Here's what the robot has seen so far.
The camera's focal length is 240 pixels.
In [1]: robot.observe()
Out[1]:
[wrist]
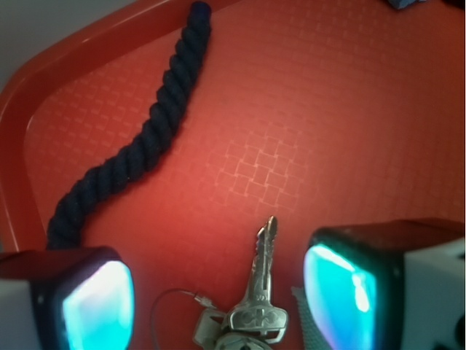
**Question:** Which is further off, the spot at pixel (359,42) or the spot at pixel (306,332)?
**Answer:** The spot at pixel (359,42).

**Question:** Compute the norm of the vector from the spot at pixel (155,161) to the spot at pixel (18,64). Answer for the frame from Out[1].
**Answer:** 0.108 m.

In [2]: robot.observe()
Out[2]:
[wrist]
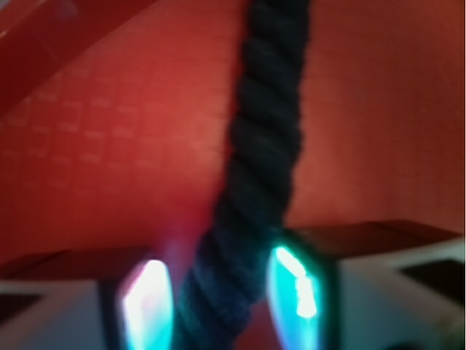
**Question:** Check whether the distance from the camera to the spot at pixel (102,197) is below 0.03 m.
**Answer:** Nope.

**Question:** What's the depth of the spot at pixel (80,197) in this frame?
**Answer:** 0.067 m.

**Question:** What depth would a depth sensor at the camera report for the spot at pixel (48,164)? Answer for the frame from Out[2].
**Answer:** 0.067 m.

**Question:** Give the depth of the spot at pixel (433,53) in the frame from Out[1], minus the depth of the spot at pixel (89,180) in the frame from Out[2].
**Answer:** 0.065 m.

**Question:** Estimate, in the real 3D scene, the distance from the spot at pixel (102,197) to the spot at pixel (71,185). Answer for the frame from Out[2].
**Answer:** 0.010 m.

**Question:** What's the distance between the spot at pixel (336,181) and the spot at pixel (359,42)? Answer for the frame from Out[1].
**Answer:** 0.087 m.

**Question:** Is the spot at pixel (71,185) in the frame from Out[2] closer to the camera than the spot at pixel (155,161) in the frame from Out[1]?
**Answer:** Yep.

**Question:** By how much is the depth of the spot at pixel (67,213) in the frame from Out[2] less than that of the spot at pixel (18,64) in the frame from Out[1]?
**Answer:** 0.065 m.

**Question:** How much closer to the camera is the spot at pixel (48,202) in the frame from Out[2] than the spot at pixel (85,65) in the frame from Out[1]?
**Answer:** 0.076 m.

